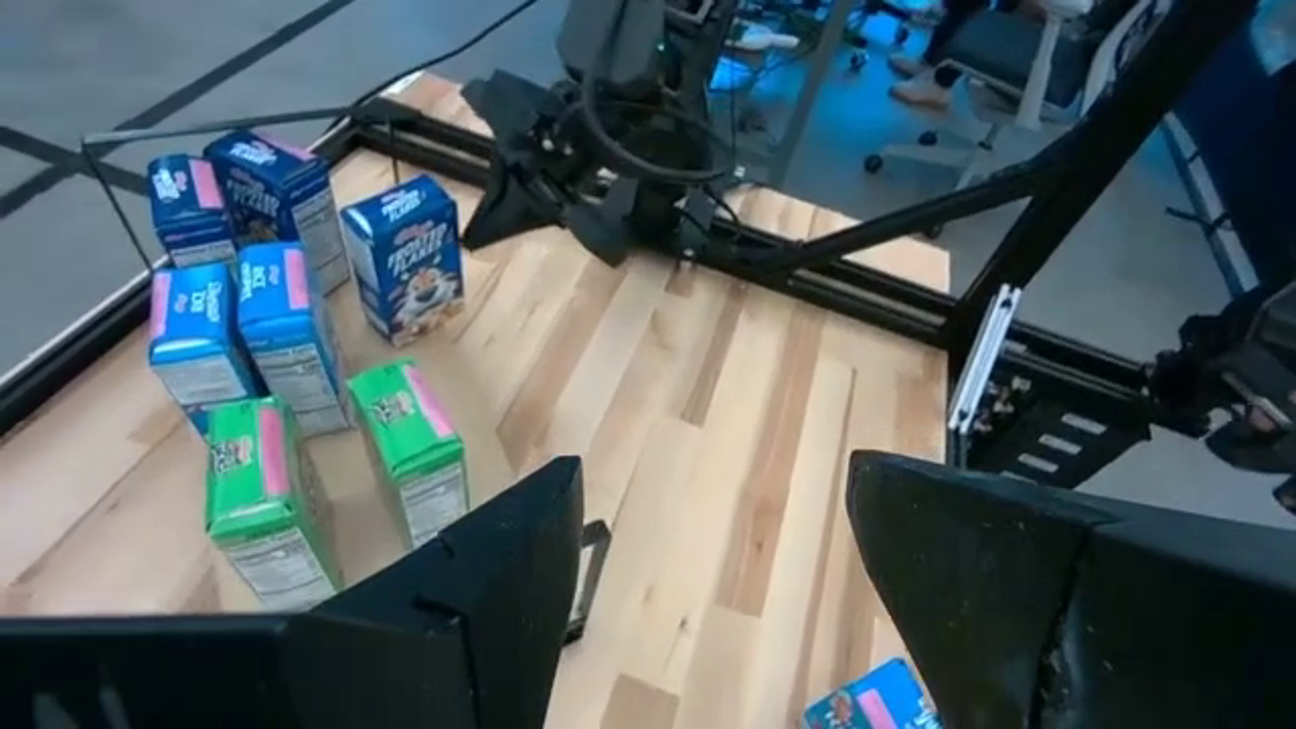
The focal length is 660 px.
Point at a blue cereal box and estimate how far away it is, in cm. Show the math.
Pixel: (397, 225)
Edge pixels: (355, 276), (458, 246)
Size in the image = sqrt((458 - 355)**2 + (276 - 246)**2) = 107 px
Physical size ~ 8.3 cm
Depth = focal length * physical size / size in the image = 660 * 8.3 / 107 = 51.2 cm
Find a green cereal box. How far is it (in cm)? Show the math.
Pixel: (412, 438)
Edge pixels: (376, 464), (458, 436)
Size in the image = sqrt((458 - 376)**2 + (464 - 436)**2) = 87 px
Physical size ~ 4.6 cm
Depth = focal length * physical size / size in the image = 660 * 4.6 / 87 = 34.9 cm
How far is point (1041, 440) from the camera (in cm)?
82.2
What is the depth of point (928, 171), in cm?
294.4
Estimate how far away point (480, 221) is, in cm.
50.0
